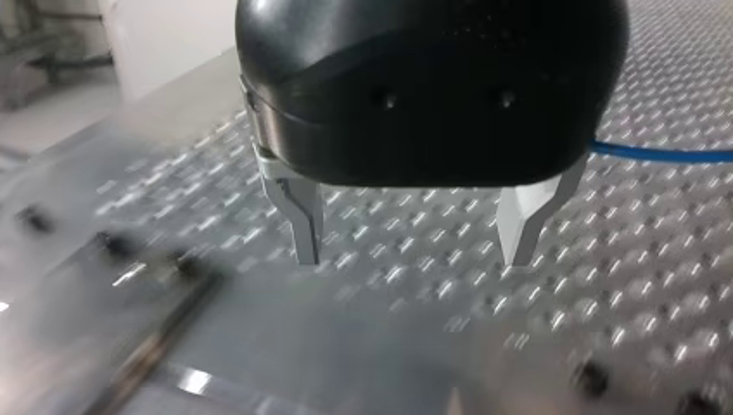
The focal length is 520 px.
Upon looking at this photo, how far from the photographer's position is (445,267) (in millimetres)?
204

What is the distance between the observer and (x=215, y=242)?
0.208 metres

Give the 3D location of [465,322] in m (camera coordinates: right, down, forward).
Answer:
(0.033, 0.036, 0.181)

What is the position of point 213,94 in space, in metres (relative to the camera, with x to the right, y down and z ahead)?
(-0.096, -0.076, 0.322)

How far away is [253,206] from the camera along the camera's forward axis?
0.229 meters

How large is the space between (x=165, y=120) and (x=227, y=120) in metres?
0.033

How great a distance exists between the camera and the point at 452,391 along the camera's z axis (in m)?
0.159

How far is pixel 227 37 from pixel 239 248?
1428 millimetres

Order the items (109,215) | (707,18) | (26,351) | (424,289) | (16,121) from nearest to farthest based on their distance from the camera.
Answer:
(26,351) → (424,289) → (109,215) → (707,18) → (16,121)

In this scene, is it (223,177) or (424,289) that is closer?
(424,289)

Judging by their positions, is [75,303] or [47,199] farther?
[47,199]

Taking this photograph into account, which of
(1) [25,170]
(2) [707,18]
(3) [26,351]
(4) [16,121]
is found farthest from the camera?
(4) [16,121]

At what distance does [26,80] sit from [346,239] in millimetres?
2070

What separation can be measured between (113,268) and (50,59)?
2.033m

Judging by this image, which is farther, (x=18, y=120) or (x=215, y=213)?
(x=18, y=120)

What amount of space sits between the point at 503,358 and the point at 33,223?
0.615 feet

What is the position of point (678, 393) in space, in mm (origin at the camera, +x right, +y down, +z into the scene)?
(95, 54, 163)

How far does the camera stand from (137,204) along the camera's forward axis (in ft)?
0.740

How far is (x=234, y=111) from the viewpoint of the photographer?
0.304 metres

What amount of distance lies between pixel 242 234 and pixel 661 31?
459 mm

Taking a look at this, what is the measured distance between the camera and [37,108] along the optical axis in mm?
1785

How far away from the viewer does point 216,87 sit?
33.1 centimetres

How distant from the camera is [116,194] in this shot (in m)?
0.231
